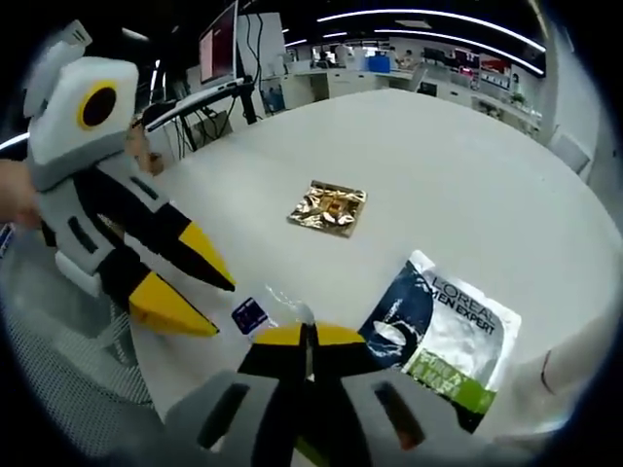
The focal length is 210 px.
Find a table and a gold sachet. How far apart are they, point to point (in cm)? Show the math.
Table: pixel (467, 165), depth ≈ 23.3 cm
Gold sachet: pixel (329, 207), depth ≈ 20.1 cm
Difference in the image plane ≈ 23.6 cm
Depth difference = 23.3 - 20.1 = 3.2 cm
Distance = sqrt(difference in the image plane^2 + depth difference^2) = sqrt(23.6^2 + 3.2^2) = 23.8 cm
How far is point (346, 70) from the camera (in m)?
2.04
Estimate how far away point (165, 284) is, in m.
0.08
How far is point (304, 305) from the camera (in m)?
0.14
